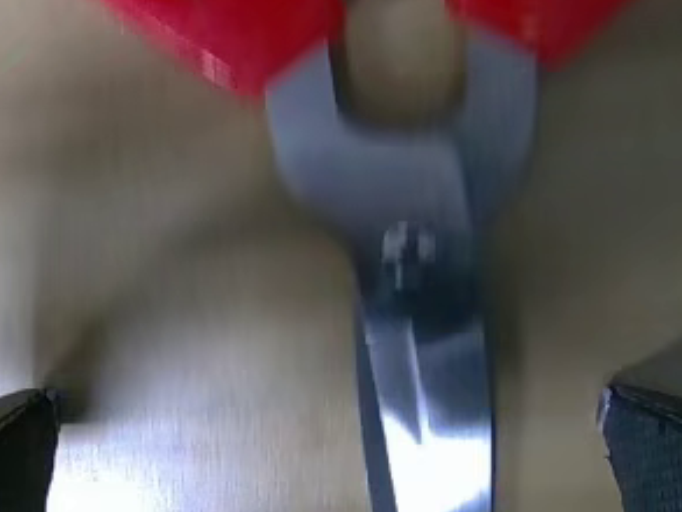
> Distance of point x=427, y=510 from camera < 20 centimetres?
yes
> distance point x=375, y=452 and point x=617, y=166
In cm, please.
about 4.0 centimetres
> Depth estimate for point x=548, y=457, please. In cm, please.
about 10.8 centimetres
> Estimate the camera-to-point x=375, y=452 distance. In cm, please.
about 10.3 centimetres
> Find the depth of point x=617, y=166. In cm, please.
about 10.1 centimetres
